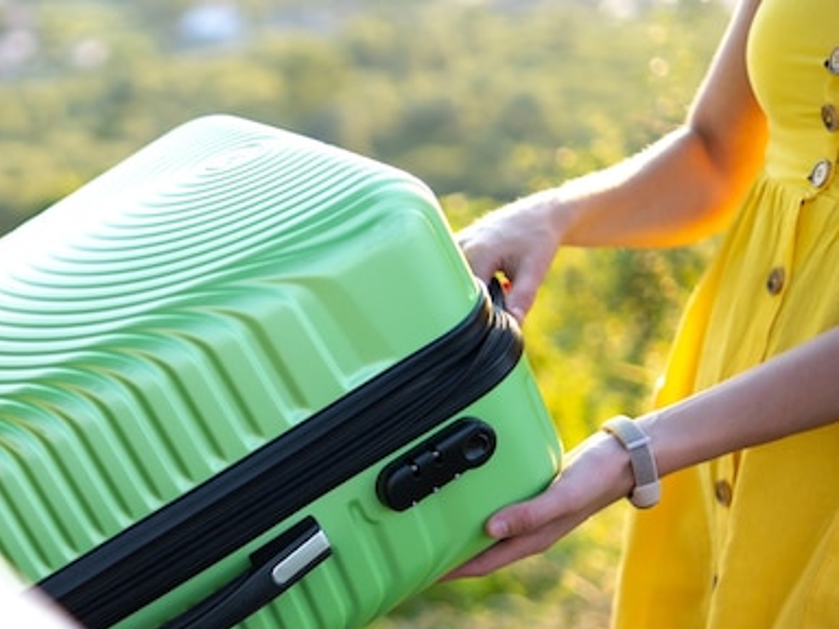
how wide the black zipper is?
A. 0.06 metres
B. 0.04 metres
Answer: B
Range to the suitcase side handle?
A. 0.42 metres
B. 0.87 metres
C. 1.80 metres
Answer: C
